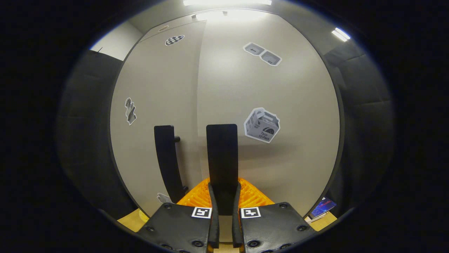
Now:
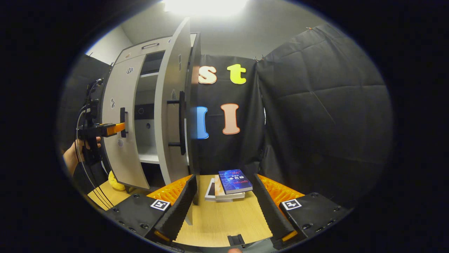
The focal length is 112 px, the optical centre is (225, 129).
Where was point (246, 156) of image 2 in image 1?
hidden
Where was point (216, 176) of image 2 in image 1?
hidden
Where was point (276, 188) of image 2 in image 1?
on the gripper
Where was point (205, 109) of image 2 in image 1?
hidden
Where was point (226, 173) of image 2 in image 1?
hidden
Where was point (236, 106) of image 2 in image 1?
hidden
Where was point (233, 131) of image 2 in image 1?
hidden
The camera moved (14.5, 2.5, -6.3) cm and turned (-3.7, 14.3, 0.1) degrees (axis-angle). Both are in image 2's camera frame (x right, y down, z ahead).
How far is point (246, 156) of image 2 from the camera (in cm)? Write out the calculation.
In image 1: hidden, so can't triangulate
Estimated depth ≈ 41.4 cm
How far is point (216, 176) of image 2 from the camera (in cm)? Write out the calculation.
In image 1: hidden, so can't triangulate
Estimated depth ≈ 30.9 cm
